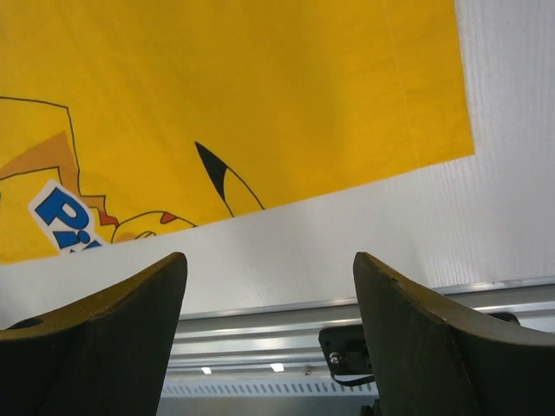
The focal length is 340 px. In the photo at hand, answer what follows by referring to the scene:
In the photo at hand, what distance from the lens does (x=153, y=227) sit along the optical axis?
36.3 cm

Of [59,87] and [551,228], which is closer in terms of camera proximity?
[551,228]

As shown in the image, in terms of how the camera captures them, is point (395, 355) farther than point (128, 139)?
No

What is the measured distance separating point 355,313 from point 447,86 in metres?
0.240

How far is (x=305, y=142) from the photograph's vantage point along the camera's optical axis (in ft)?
0.936

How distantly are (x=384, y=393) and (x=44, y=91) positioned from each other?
36.2 centimetres

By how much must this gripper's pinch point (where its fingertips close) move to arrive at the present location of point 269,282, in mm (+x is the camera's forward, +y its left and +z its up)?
(222, 5, -57)

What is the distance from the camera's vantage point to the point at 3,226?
0.408 m

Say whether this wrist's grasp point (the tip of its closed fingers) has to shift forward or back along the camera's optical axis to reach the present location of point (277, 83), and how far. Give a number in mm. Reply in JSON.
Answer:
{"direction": "forward", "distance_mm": 118}

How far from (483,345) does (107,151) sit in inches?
13.61

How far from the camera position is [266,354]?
42.9 centimetres

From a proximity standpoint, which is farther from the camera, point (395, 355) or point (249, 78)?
point (249, 78)

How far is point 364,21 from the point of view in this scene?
0.770 feet

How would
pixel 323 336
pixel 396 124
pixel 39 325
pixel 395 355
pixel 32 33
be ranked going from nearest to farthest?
1. pixel 39 325
2. pixel 395 355
3. pixel 396 124
4. pixel 32 33
5. pixel 323 336

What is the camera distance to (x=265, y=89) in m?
0.271

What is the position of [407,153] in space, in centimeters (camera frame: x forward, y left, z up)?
(27.3, -10.5, 4.6)

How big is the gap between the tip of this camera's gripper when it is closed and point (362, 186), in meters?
0.171

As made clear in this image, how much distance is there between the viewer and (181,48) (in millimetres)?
268

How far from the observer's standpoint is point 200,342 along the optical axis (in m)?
0.445

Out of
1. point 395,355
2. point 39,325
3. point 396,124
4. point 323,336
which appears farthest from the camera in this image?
point 323,336

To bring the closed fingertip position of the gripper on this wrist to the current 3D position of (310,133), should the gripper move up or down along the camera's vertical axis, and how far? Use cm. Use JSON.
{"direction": "up", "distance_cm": 8.5}

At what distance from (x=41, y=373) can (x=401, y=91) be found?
0.863ft

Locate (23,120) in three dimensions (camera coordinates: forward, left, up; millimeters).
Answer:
(329, 249, 88)

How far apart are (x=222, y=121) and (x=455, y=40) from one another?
0.604ft

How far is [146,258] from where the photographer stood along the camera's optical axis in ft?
1.278

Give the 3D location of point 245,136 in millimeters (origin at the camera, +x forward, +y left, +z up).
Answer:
(293, 27, 64)

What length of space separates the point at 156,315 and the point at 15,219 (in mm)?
398
